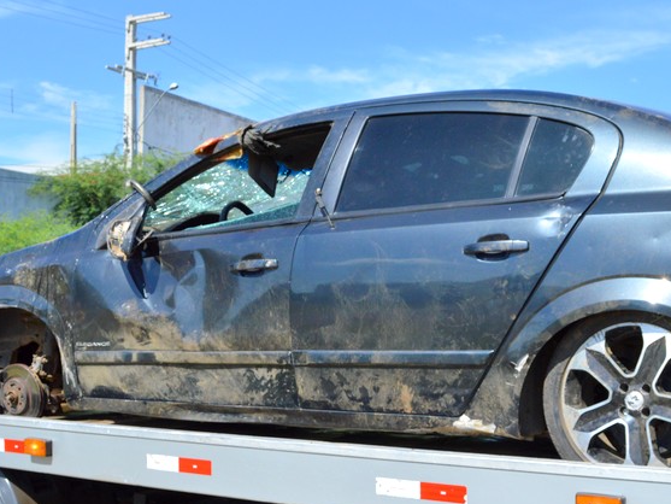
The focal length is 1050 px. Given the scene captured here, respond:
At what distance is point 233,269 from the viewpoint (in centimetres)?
396

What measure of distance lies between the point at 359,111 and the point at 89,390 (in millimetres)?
1631

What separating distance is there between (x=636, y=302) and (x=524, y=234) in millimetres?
450

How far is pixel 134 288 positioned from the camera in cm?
427

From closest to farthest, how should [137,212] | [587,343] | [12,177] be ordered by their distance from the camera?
[587,343], [137,212], [12,177]

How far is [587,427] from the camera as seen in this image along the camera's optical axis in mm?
3126

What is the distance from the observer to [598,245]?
315 centimetres

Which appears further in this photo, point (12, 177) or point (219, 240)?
point (12, 177)

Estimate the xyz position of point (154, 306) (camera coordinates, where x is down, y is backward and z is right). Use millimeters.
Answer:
(219, -4180, -717)

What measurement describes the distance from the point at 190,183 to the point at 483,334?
5.59 feet

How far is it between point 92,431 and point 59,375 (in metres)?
0.75

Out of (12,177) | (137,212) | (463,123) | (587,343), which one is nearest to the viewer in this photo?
(587,343)

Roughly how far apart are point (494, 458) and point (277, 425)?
1.16 m

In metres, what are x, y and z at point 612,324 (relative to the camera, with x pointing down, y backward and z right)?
(0.22, -3.11, 0.83)

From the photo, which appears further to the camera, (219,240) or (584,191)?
(219,240)

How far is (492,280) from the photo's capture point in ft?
10.9

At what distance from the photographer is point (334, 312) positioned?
3.65 m

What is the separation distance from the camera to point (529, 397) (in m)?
3.27

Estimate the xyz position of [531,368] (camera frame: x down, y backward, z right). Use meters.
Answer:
(0.36, -3.24, 0.61)

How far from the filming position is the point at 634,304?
118 inches

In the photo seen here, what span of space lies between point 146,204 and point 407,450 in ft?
5.81

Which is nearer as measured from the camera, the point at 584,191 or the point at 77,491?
the point at 584,191

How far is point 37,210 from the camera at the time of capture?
28153 millimetres
